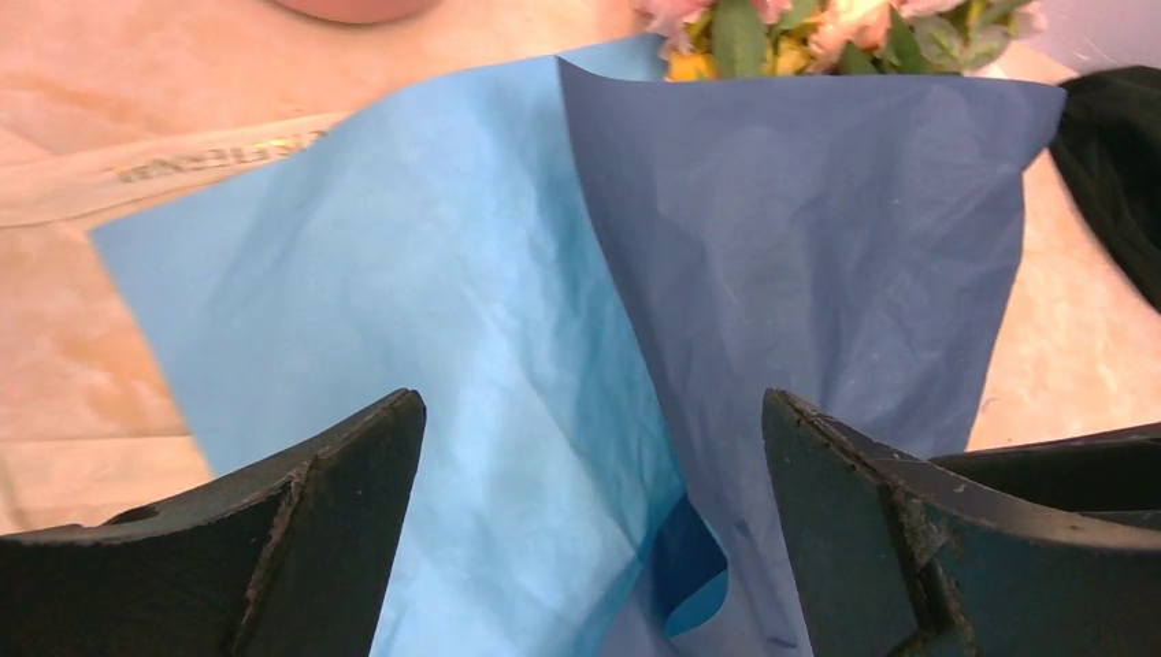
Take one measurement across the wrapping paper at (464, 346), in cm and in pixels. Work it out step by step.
True size ≈ 40.5 cm
Opposite edges: (154, 346), (990, 346)
Apparent size = 990 - 154 = 836 px
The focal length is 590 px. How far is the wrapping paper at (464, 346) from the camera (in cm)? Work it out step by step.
Depth = focal length * true size / apparent size = 590 * 40.5 / 836 = 28.6 cm
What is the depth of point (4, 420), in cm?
22.3
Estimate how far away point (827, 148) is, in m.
0.31
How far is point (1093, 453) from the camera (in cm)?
16.1
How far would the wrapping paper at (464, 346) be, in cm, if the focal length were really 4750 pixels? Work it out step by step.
Depth = focal length * true size / apparent size = 4750 * 40.5 / 836 = 230.1 cm
